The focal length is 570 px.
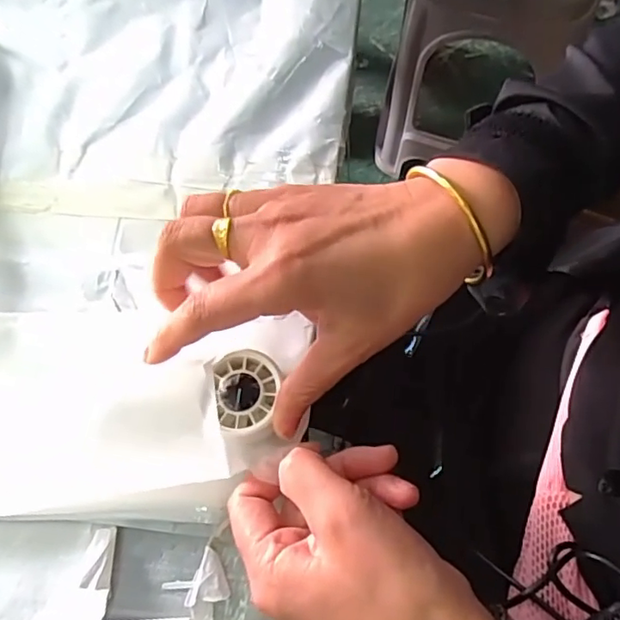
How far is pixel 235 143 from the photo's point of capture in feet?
1.297

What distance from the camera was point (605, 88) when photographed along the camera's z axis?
10.37 inches

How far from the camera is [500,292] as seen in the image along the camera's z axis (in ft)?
0.978

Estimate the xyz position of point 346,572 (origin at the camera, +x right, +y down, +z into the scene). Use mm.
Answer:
(15, 106, 232)

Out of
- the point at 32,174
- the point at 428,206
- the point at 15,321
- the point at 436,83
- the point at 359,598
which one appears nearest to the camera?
the point at 359,598

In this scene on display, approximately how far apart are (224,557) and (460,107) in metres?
1.246

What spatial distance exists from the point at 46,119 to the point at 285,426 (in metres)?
0.287

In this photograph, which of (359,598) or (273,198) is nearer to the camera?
(359,598)

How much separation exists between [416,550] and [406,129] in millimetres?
984

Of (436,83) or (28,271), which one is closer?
(28,271)

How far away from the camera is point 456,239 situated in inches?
9.85

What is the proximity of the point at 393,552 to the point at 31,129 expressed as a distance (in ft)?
1.211

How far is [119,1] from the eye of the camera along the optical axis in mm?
445

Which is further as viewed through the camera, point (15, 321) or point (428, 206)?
point (15, 321)

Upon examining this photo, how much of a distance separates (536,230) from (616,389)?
9.2 cm

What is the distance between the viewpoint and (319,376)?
278 millimetres

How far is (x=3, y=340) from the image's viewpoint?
0.353m

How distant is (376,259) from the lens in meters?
0.245

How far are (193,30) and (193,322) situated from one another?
0.281 metres

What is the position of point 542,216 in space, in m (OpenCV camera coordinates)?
(0.112, -0.045, 0.265)

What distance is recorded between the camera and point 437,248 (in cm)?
24.9

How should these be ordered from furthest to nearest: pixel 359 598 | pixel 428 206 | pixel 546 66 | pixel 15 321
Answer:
1. pixel 546 66
2. pixel 15 321
3. pixel 428 206
4. pixel 359 598

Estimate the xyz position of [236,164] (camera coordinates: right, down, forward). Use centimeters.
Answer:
(-5.0, -10.0, 39.1)
